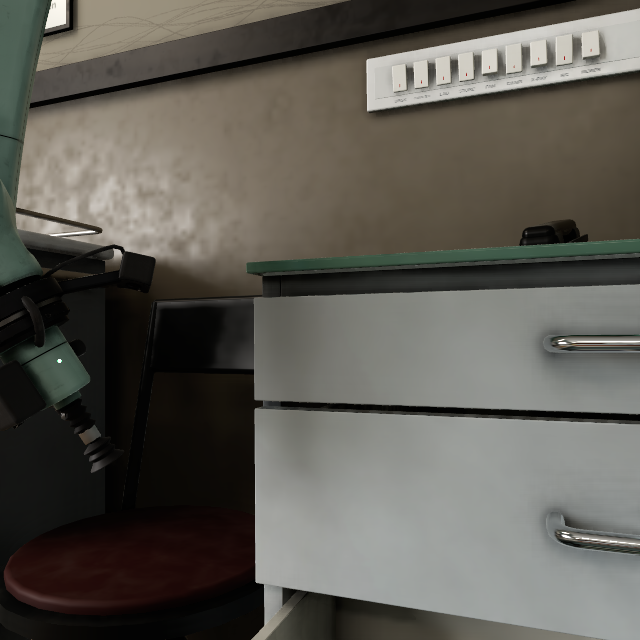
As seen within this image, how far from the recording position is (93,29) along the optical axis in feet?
3.984

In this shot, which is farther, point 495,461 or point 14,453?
point 14,453

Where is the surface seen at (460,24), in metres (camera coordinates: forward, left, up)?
(0.941, -0.230, 0.483)

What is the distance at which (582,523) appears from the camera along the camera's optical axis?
36.6cm

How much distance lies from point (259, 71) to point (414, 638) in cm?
95.5

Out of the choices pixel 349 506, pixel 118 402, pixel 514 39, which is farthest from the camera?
pixel 118 402

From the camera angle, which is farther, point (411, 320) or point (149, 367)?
point (149, 367)

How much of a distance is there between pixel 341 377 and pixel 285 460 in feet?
0.260

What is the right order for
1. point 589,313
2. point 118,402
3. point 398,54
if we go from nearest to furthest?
point 589,313 → point 398,54 → point 118,402

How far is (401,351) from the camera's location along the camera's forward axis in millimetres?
411

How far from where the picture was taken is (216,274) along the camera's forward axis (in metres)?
1.096

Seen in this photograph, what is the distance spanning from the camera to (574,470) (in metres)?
0.369

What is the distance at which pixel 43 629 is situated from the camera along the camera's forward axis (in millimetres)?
590

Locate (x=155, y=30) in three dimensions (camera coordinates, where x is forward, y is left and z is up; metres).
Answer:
(1.157, 0.331, 0.582)

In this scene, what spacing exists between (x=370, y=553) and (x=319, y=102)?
32.60 inches

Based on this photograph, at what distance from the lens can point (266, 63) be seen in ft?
3.500

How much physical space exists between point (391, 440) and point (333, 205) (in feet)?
2.190

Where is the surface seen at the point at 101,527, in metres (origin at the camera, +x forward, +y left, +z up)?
(0.815, 0.310, -0.294)

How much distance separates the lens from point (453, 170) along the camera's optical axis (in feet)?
3.084

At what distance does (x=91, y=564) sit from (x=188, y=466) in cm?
42.7

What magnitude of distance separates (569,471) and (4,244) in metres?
0.382

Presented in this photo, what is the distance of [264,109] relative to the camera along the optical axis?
41.98 inches

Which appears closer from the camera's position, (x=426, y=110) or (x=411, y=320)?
(x=411, y=320)
